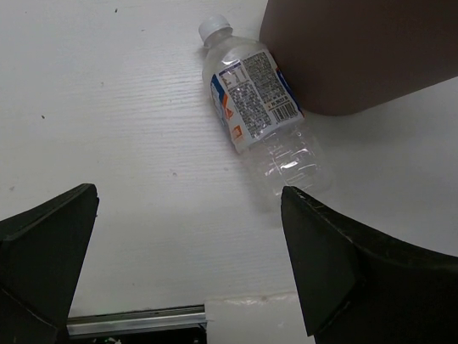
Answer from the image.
Tell me whether the bottle at [260, 110] is left or right of the end effector.
Pretty sure it's right.
